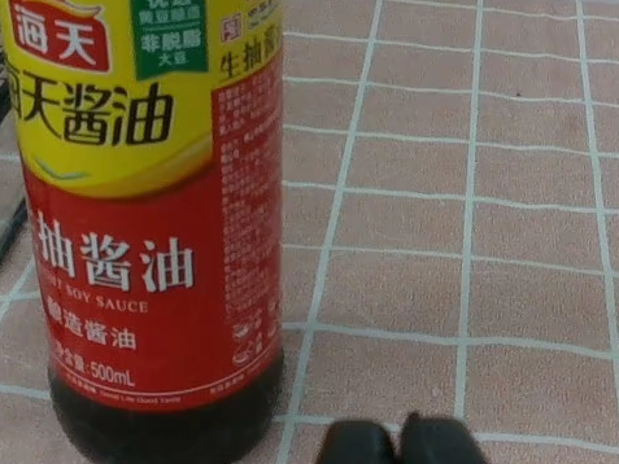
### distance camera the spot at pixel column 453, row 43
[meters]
0.636 m

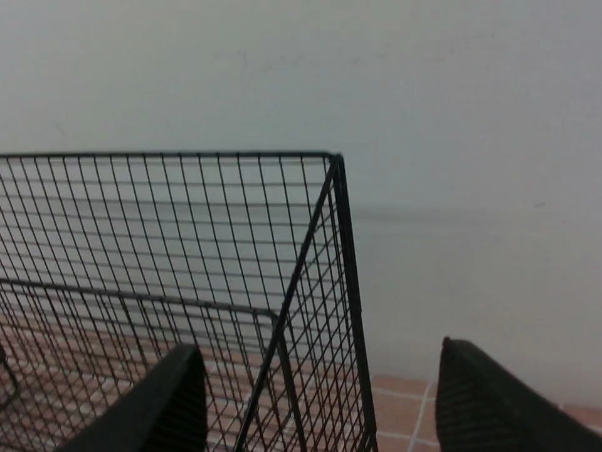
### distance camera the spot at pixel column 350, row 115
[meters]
0.366 m

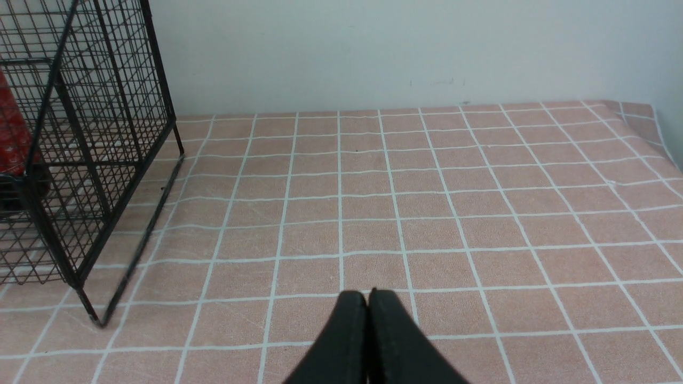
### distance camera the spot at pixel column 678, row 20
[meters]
0.646 m

